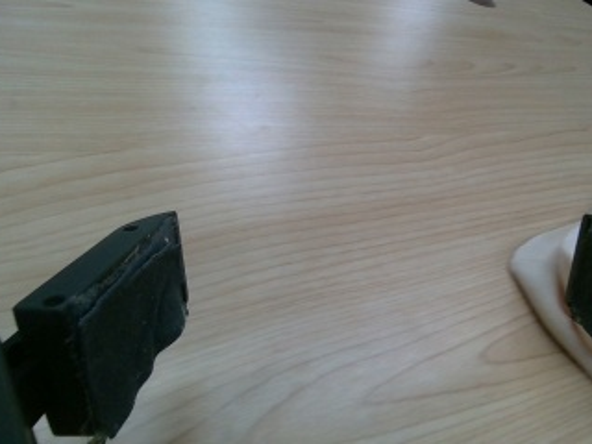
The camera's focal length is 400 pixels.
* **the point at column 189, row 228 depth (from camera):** 162mm
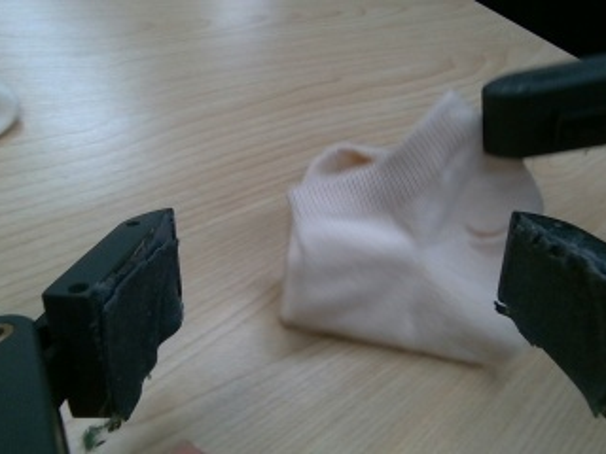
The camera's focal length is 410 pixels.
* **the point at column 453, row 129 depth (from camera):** 133mm
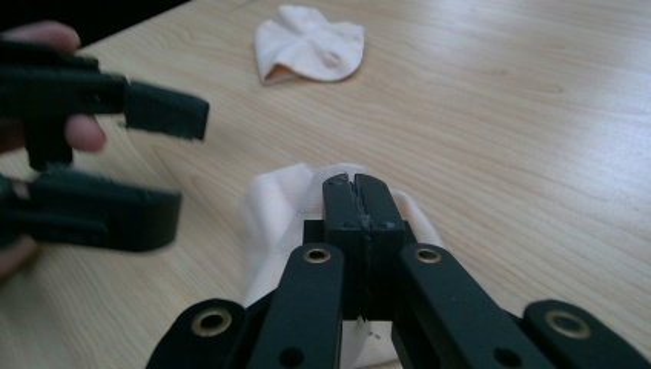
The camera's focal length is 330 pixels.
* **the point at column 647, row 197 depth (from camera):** 180mm
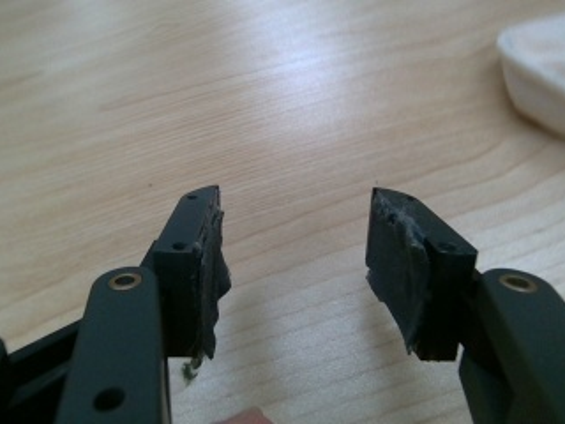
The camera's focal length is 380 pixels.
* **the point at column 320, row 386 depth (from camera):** 103mm
